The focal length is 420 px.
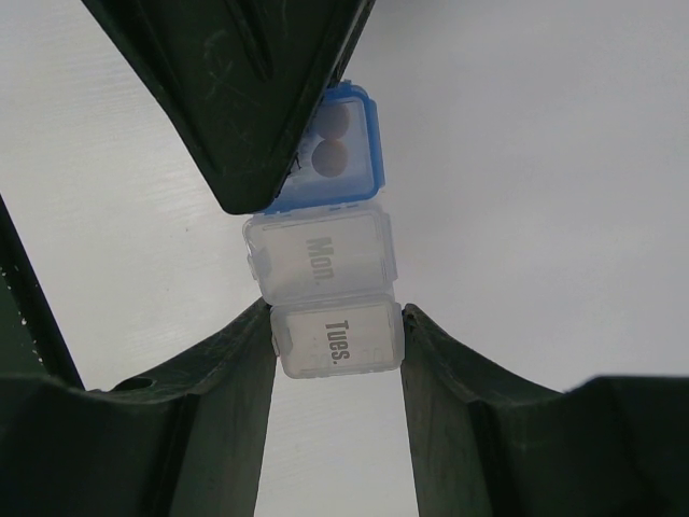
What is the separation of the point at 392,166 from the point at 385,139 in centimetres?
2.0

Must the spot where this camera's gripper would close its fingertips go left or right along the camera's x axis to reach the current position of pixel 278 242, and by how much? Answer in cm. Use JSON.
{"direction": "left", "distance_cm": 1.8}

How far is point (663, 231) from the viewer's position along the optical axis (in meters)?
0.357

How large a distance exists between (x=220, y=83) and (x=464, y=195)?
0.876 ft

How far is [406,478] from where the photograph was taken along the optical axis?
38.2cm

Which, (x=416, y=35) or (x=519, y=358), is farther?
(x=519, y=358)

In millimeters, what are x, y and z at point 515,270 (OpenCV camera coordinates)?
(139, 11, 347)

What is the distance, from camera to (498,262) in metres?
0.343

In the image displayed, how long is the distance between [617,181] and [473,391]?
0.346 m

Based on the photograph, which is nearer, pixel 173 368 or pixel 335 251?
pixel 173 368

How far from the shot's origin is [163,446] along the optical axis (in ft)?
0.197

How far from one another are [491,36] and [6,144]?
0.339 metres

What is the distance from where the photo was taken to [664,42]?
0.317 m

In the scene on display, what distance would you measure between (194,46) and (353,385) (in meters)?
0.310

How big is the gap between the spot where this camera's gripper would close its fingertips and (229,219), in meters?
0.182

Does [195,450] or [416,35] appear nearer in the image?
[195,450]

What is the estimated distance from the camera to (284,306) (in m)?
0.128

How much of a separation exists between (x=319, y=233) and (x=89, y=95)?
0.242 metres

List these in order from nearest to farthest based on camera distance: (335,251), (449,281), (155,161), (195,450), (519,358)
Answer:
(195,450), (335,251), (155,161), (449,281), (519,358)

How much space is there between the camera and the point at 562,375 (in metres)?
0.378

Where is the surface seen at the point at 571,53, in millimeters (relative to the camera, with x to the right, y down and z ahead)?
(167, -152, 310)

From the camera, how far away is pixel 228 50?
0.266ft

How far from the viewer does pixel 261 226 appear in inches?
5.03

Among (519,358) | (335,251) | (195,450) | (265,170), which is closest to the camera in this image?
(195,450)

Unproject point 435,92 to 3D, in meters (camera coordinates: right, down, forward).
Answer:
(0.065, -0.120, 0.304)

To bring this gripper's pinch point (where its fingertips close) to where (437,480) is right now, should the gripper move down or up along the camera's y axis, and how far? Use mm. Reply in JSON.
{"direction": "down", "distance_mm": 25}

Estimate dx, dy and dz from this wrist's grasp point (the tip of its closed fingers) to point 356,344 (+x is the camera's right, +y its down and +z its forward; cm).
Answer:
(0.6, 0.8, -2.1)
